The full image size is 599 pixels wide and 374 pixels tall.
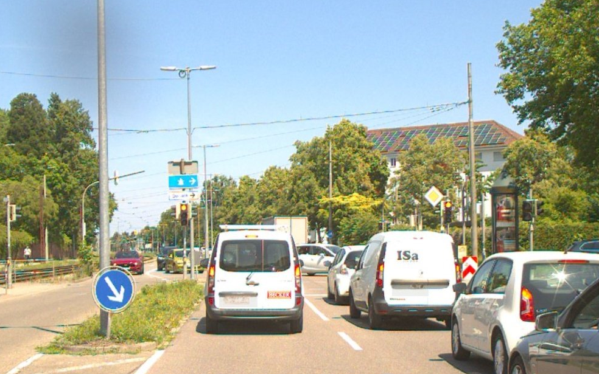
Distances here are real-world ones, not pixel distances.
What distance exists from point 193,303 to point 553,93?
35855 mm

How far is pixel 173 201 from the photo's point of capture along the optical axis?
41018mm

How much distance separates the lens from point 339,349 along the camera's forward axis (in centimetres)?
1466

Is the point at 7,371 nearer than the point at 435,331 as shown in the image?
Yes

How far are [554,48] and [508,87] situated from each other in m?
3.44

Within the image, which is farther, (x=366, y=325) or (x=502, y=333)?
(x=366, y=325)

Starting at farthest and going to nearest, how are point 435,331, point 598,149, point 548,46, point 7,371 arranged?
point 598,149 > point 548,46 > point 435,331 > point 7,371

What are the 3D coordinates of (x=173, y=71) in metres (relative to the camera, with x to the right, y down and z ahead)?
(-5.30, -4.61, 41.43)

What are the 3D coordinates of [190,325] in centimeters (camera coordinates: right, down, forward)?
(-210, 255, 1875)

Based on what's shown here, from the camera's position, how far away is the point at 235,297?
1709cm

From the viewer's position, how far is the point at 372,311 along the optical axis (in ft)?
61.5

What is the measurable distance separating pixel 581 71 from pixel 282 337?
37.1 m

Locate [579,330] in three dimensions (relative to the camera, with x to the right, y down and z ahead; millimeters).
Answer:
(2051, 1007, 7239)

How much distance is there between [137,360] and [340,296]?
43.2 feet

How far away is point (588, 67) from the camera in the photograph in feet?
168

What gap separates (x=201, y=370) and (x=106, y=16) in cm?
613

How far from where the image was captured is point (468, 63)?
178 ft

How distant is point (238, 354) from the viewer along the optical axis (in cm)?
1391

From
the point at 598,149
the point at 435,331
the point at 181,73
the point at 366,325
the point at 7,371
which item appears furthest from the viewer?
the point at 598,149

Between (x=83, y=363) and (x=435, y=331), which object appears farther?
(x=435, y=331)

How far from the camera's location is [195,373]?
1181 cm

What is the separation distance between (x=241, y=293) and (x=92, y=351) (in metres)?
3.61

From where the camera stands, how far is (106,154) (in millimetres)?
15336
